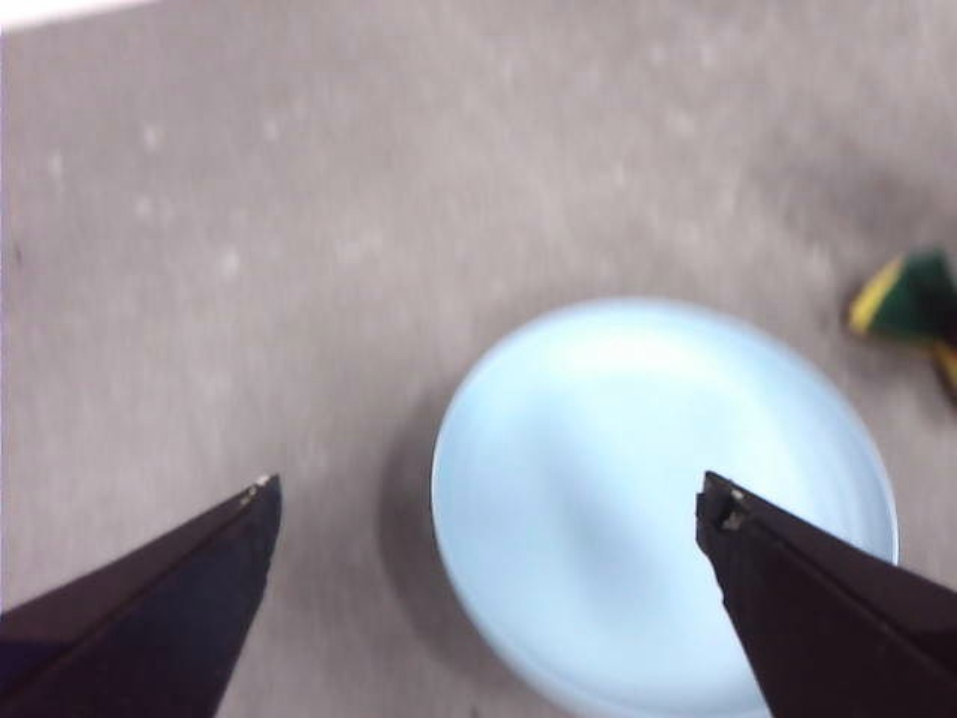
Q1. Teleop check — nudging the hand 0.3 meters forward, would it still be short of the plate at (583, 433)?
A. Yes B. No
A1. B. No

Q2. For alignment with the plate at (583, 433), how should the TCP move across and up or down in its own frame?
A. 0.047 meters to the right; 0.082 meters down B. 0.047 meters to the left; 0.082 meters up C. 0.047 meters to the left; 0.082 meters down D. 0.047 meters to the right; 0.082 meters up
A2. A. 0.047 meters to the right; 0.082 meters down

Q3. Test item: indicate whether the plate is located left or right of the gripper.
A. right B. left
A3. A. right

